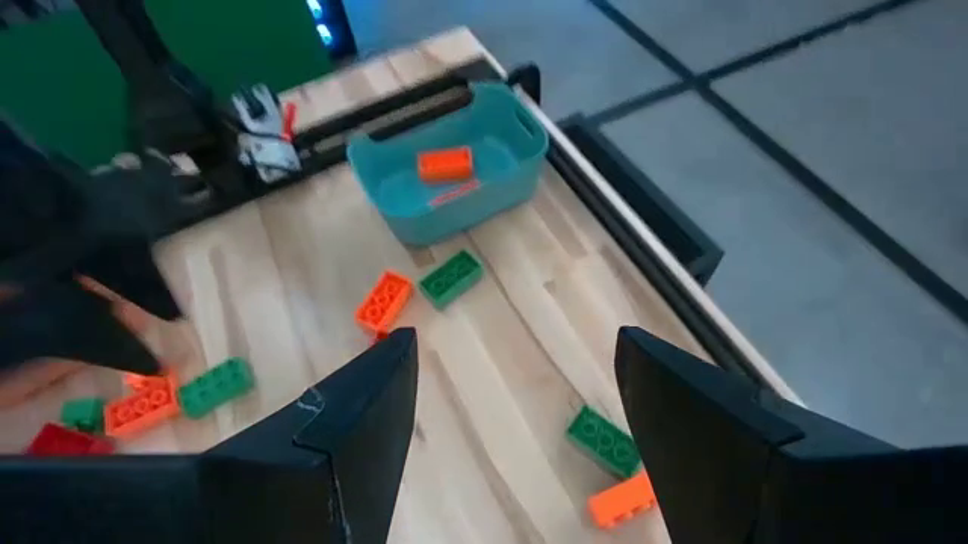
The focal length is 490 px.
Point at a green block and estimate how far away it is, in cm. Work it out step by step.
Position in the image: (596, 435)
Endpoints: (595, 459), (617, 427)
Apparent size = sqrt((617 - 595)^2 + (459 - 427)^2) = 39 px
Real size ≈ 3.3 cm
Distance from the camera = focal length * real size / apparent size = 490 * 3.3 / 39 = 41.5 cm
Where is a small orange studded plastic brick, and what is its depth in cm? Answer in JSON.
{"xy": [136, 413], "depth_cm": 46.8}
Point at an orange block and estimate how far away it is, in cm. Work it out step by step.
Position in the image: (381, 307)
Endpoints: (367, 328), (401, 275)
Apparent size = sqrt((401 - 367)^2 + (328 - 275)^2) = 63 px
Real size ≈ 6.6 cm
Distance from the camera = focal length * real size / apparent size = 490 * 6.6 / 63 = 51.3 cm
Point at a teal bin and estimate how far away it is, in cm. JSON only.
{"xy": [428, 210], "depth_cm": 49.9}
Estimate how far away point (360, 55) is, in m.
2.230
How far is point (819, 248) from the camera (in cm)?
148.1
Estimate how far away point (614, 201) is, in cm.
57.0
